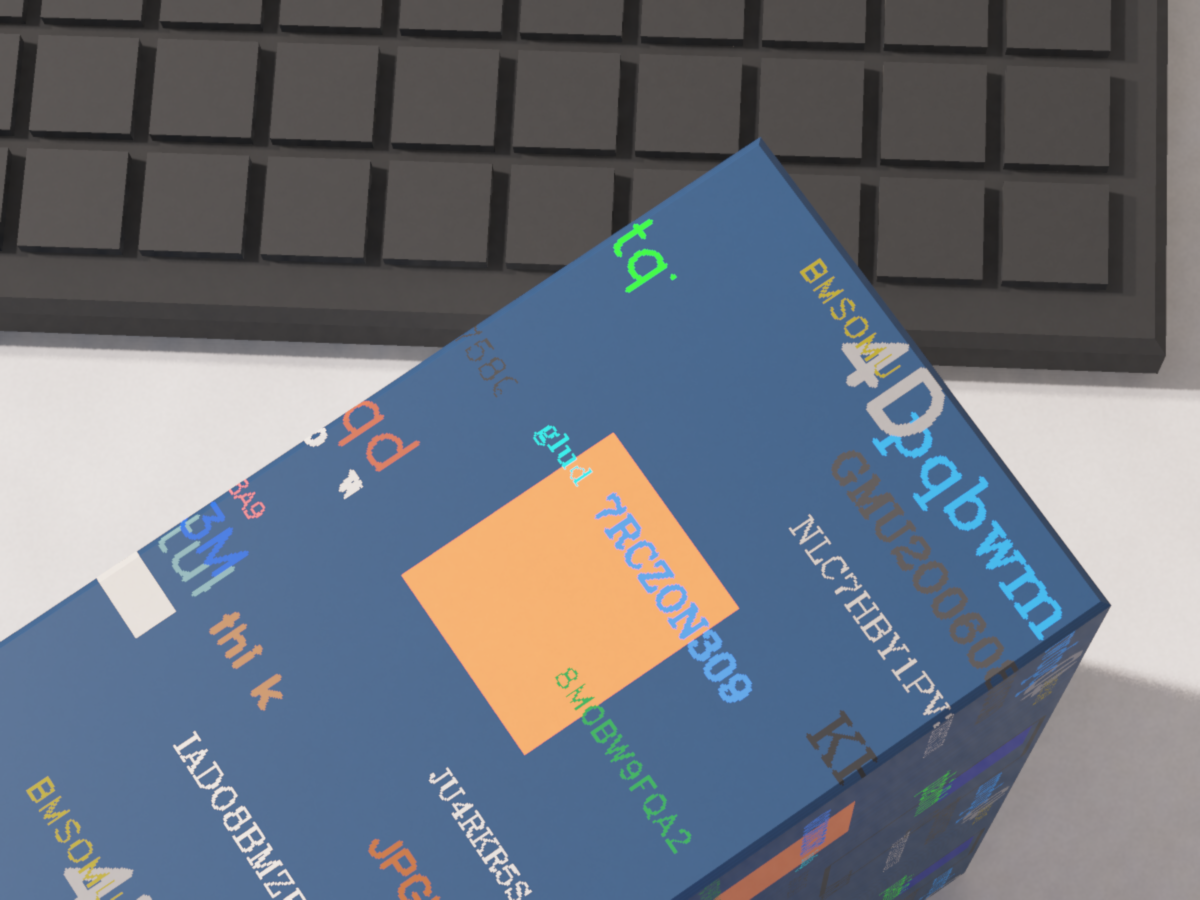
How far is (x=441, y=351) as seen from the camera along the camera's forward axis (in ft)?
0.971

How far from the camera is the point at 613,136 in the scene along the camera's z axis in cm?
48.9

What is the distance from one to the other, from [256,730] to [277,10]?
0.234m

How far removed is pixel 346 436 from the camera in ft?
0.963

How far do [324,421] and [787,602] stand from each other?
21.8 cm

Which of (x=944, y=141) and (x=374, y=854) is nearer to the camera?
(x=374, y=854)

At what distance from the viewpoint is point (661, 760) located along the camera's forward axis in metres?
0.285

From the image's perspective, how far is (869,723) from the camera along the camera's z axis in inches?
11.21

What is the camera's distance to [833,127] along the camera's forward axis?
1.600 feet

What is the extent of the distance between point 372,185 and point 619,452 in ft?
0.679

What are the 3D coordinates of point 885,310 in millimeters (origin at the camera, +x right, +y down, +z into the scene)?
(27, -13, 295)

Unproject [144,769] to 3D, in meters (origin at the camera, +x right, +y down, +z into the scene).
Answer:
(-0.041, 0.029, 0.286)

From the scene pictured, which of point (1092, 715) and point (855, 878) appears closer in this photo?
point (855, 878)

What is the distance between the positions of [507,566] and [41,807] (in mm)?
48

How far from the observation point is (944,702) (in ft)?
0.935

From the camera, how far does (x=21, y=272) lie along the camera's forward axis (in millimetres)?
490

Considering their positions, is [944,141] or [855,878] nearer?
[855,878]

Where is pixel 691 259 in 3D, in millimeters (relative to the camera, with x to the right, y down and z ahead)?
(9, -18, 297)

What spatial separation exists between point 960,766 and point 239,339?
0.200 metres

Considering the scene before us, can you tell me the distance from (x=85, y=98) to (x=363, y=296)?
5.5 cm

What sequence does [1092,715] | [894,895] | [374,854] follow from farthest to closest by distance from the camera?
[1092,715] → [894,895] → [374,854]

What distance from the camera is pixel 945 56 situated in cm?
49.3

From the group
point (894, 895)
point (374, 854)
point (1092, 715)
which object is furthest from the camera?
point (1092, 715)
